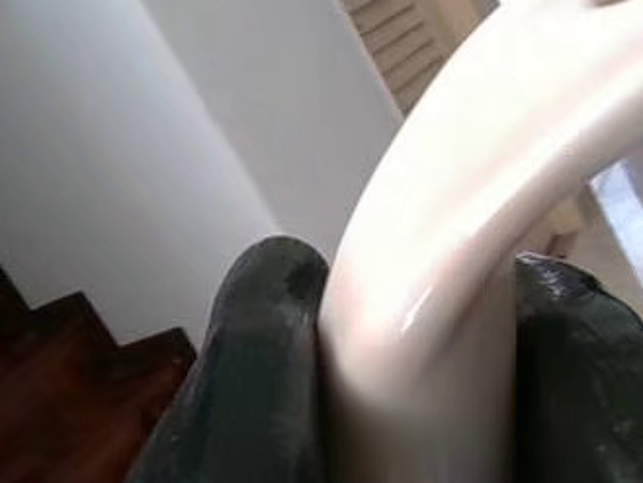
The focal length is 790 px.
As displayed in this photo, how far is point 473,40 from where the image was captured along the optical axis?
7.3cm

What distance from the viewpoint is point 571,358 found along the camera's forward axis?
0.221 ft

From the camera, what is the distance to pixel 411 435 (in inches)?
2.70

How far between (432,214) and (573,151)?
12mm

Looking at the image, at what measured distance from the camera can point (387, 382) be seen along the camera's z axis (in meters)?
0.066

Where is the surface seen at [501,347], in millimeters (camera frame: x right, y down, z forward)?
(16, 9, 68)

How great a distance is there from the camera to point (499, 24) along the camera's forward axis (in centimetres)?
7.2

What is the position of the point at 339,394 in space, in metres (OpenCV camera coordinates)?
(0.002, 0.014, 0.070)

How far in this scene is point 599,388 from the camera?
0.063 metres

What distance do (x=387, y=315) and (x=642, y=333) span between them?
0.025 m

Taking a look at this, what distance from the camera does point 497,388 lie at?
6.9cm

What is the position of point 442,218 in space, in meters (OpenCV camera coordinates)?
(0.010, -0.002, 0.063)

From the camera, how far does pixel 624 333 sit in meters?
0.070

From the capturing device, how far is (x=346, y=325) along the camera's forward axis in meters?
0.068
